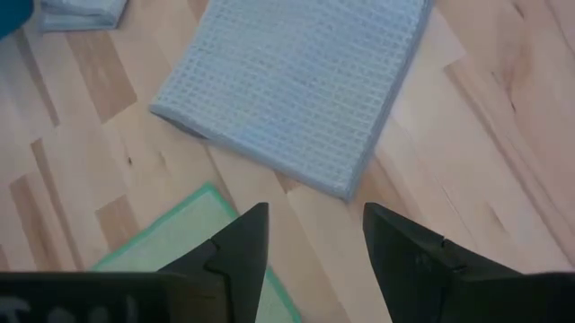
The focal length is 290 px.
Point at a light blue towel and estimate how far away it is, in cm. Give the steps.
Location: (282, 84)
Edge pixels: (202, 19), (392, 102)
Span in pixels = √((392 − 202)² + (102 − 19)²) = 207 px
True span ≈ 18.6 cm
Depth = focal length × true span ÷ span in pixels = 290 × 18.6 ÷ 207 = 26.1 cm
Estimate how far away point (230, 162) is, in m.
0.254
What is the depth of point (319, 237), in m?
0.234
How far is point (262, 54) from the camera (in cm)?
25.3
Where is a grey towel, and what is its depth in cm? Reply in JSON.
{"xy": [68, 14], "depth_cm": 29.7}
